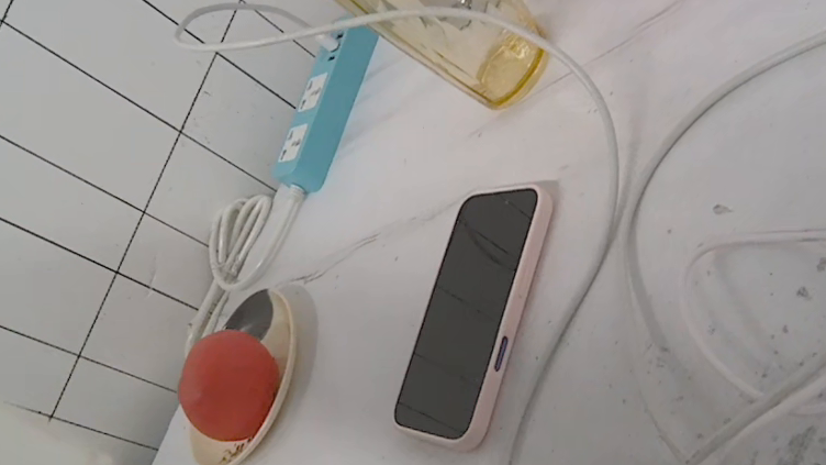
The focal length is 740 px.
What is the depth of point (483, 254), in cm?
45.0
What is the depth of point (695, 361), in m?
0.33
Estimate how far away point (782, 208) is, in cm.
32.7
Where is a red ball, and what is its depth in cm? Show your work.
Location: (231, 368)
Endpoints: (183, 370), (272, 400)
Size in the image = √((272 - 183)² + (400 - 370)²) = 94 px
True size ≈ 7.2 cm
Distance from the camera = focal length · true size / size in the image = 740 · 7.2 / 94 = 56.7 cm
